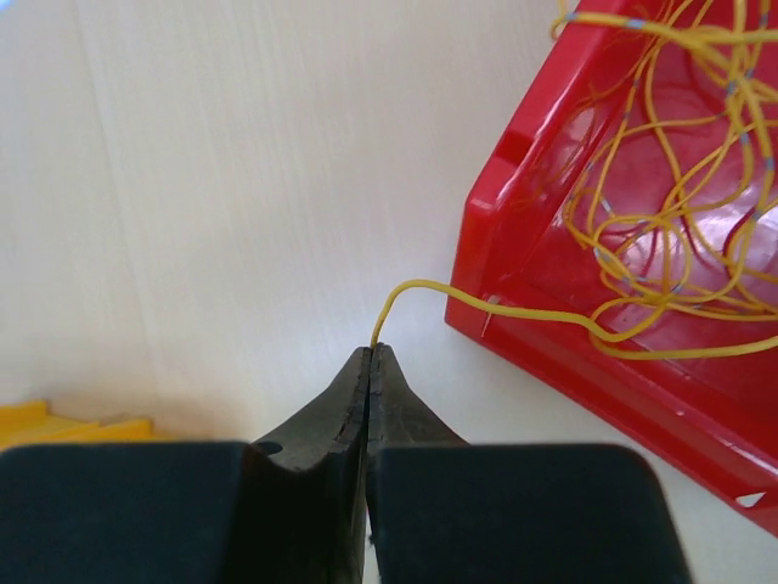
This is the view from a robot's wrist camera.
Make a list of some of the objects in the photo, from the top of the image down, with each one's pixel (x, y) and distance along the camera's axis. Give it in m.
red plastic bin: [715, 420], 0.130 m
yellow plastic object: [30, 422], 0.279 m

